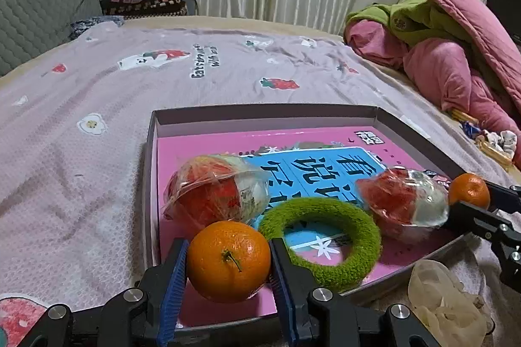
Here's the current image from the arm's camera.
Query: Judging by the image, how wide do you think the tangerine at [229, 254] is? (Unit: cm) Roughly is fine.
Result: 4 cm.
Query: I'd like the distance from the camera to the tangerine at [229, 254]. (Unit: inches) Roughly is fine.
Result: 4 in.
